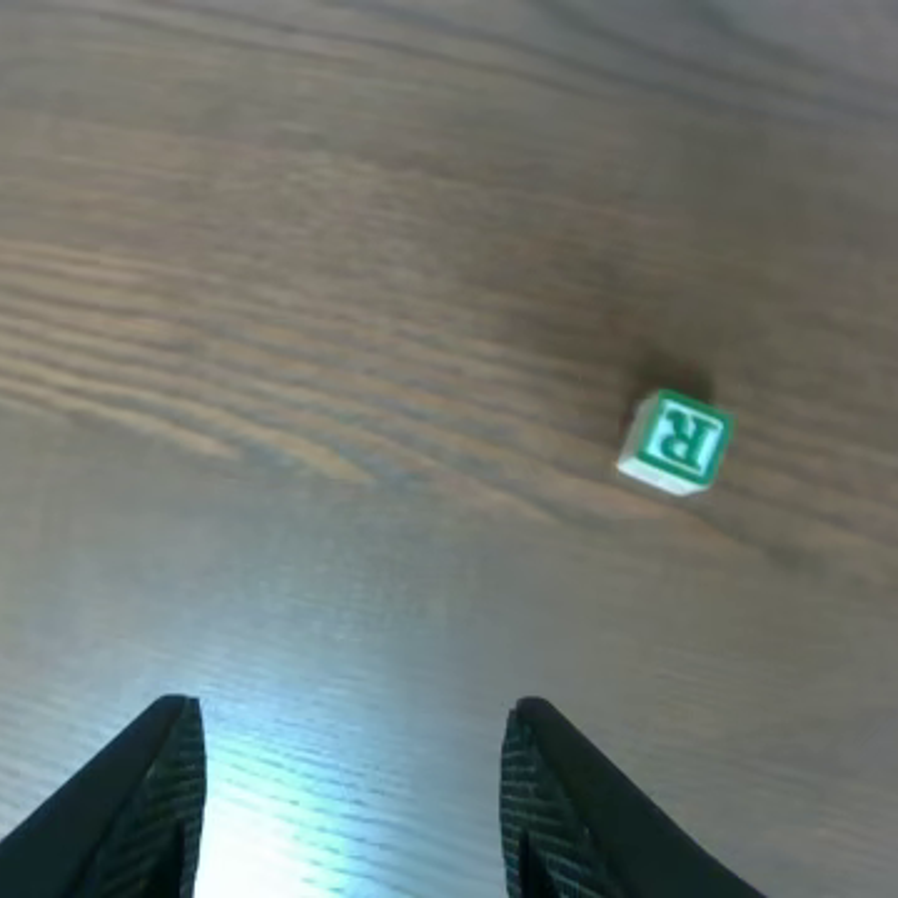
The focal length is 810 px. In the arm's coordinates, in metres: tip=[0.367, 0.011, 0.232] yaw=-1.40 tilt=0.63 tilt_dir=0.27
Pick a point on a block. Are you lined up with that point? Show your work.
Block: at (679, 432)
Going straight down, the gripper lands at: (386, 632)
Gap right in the picture ≈ 0.112 m
Gap up in the picture ≈ 0.076 m
Picture right, in the arm's axes = (cos(yaw), sin(yaw)) = (cos(-1.40), sin(-1.40)) = (0.170, -0.985)
Picture up, in the arm's axes = (-sin(yaw), cos(yaw)) = (0.985, 0.170)
Move = gap right × picture right + gap up × picture up = 0.112 × (0.170, -0.985) + 0.076 × (0.985, 0.170) = (0.094, -0.097) m
New position = tip + move = (0.367, 0.011) + (0.094, -0.097) = (0.461, -0.086) m
Distance to move = √(0.094² + (-0.097)²) = 0.135 m
Lined up (within 0.02 m)? 0.135 ≥ 0.02, so no
